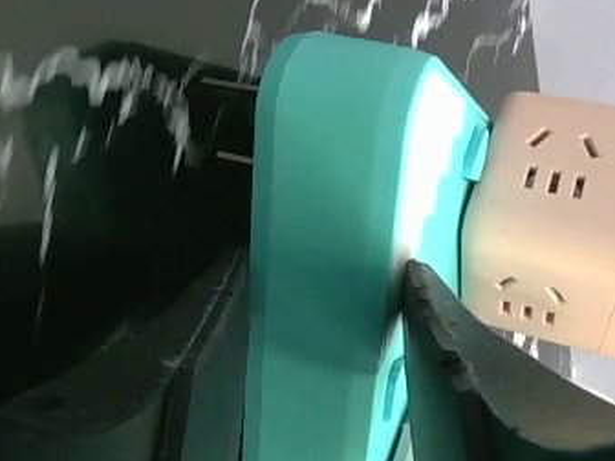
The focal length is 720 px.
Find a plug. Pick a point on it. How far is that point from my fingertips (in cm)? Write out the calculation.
Where the fingertips would meet: pixel (328, 284), depth ≈ 14.9 cm
Plug: pixel (584, 213), depth ≈ 18.3 cm
Ahead = object depth - fingertip depth = 18.3 - 14.9 = 3.4 cm
Right of the fingertips ≈ 6.5 cm
Down from the fingertips ≈ -1.4 cm
Straight-line distance = √(ahead² + right² + down²) = √(3.4² + 6.5² + (-1.4)²) = 7.5 cm
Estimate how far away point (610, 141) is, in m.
0.189
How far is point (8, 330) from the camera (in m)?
0.117
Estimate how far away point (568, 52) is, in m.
0.395
